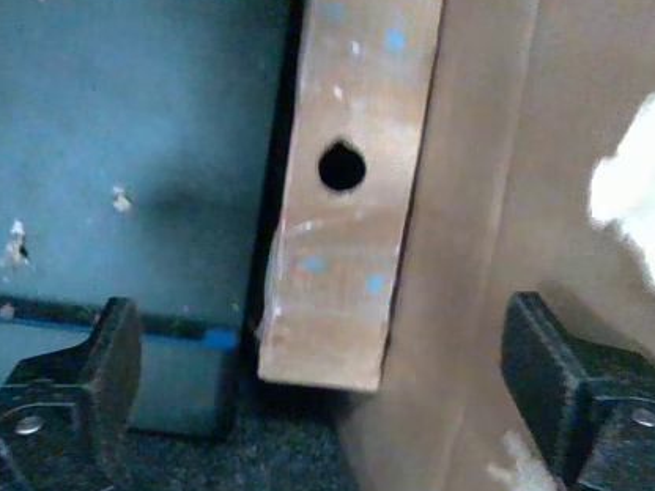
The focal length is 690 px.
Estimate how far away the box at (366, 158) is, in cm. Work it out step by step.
True span ~ 4.6 cm
Edges: (288, 148), (416, 165)
Apparent span = sqrt((416 - 288)**2 + (165 - 148)**2) = 129 px
Distance from the camera = focal length * true span / apparent span = 690 * 4.6 / 129 = 24.6 cm
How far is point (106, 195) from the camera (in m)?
0.274
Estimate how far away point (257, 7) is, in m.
0.262
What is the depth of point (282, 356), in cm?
26.1
